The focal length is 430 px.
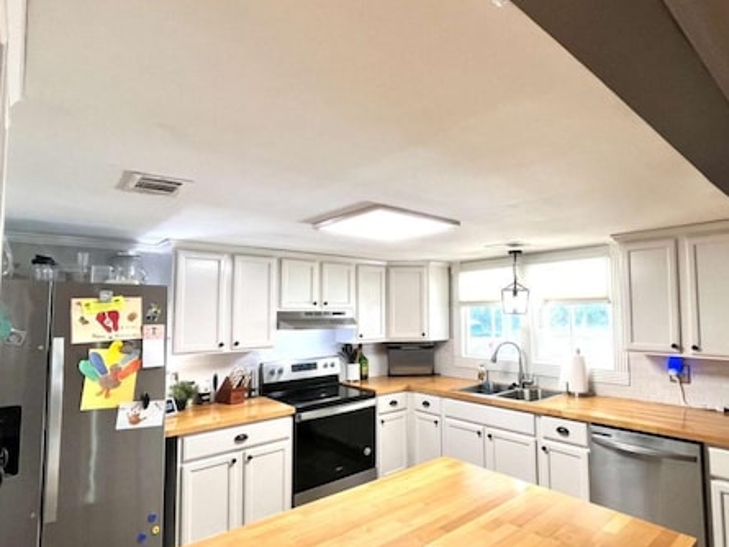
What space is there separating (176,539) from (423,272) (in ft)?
9.45

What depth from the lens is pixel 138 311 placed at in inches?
103

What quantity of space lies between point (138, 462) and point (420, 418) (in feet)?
7.24

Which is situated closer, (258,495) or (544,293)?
(258,495)

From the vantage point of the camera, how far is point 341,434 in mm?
3416

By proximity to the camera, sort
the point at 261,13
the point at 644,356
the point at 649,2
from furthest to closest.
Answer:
the point at 644,356 → the point at 649,2 → the point at 261,13

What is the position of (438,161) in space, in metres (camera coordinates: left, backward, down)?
(-0.26, -1.46, -0.38)

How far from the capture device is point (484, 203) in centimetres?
199

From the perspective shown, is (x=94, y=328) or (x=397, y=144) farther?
(x=94, y=328)

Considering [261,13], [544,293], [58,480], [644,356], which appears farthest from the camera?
[544,293]

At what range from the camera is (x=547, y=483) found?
9.05ft

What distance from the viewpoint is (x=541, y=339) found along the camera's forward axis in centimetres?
362

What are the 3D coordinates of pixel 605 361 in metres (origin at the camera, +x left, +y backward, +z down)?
(-1.90, -3.12, 0.69)

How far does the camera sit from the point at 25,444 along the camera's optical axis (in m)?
2.24

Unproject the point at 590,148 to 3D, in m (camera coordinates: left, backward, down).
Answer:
(-0.72, -1.28, -0.40)

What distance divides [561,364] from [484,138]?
9.21 feet

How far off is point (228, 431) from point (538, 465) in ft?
6.92

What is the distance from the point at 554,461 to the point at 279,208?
7.84 feet

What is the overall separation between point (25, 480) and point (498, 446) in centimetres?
276

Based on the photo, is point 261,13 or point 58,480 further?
point 58,480

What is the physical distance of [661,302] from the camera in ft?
8.27

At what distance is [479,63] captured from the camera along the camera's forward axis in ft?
2.94

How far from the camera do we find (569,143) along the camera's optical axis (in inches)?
49.6
